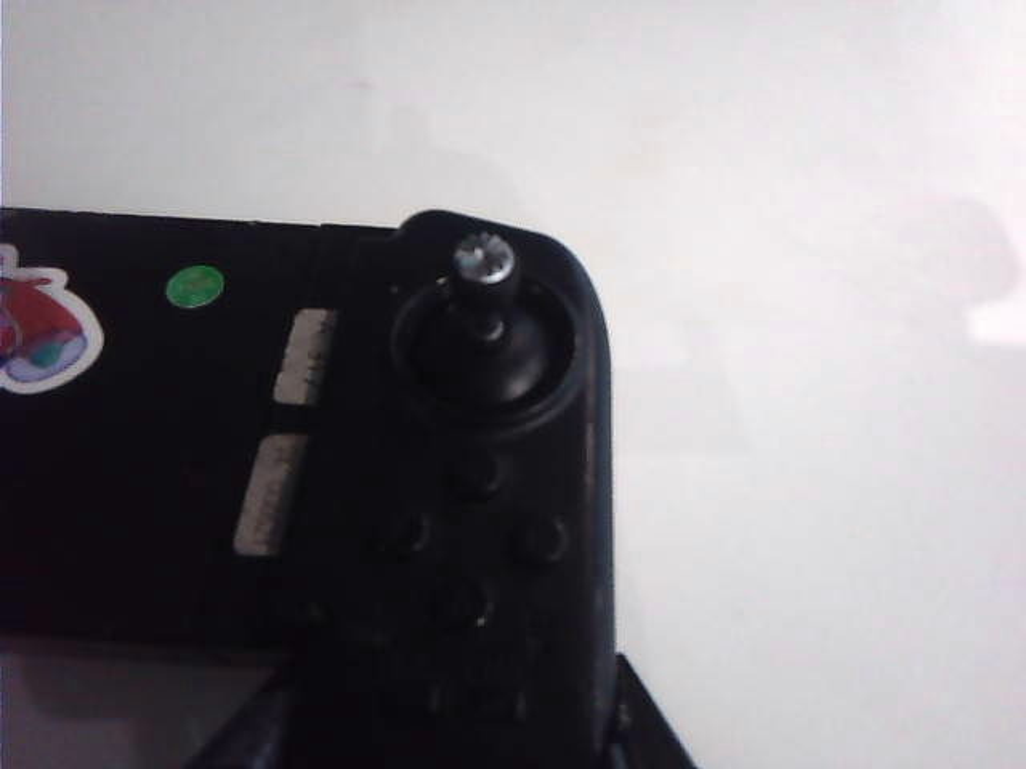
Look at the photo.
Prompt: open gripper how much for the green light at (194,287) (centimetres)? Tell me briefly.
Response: To fit around the green light at (194,287), the fingers should spread 1.1 centimetres.

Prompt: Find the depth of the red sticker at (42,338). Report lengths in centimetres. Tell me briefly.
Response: From where the picture was taken, the red sticker at (42,338) is about 12.5 centimetres away.

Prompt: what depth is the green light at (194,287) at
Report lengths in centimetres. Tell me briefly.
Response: The green light at (194,287) is at a depth of 13.0 centimetres.

